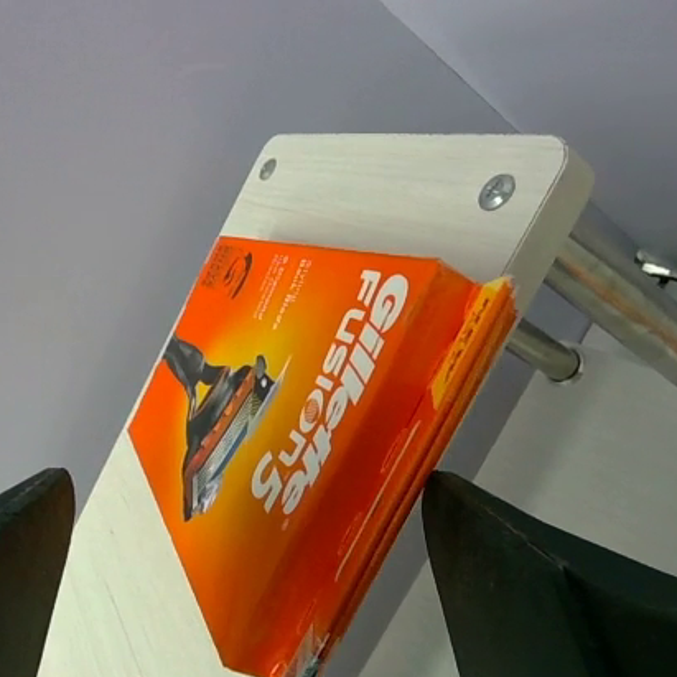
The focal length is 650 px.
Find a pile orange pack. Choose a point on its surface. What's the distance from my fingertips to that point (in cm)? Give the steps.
Where the fingertips would meet: pixel (235, 474), depth ≈ 14.9 cm
Pile orange pack: pixel (320, 371), depth ≈ 17.3 cm
Ahead = object depth − fingertip depth = 17.3 − 14.9 = 2.4 cm
Right of the fingertips ≈ 2.2 cm
Down from the fingertips ≈ -2.4 cm
Total distance = √(ahead² + right² + down²) = √(2.4² + 2.2² + (-2.4)²) = 4.0 cm
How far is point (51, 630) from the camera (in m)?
0.349
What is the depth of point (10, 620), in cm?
11.2
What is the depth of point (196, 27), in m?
0.347
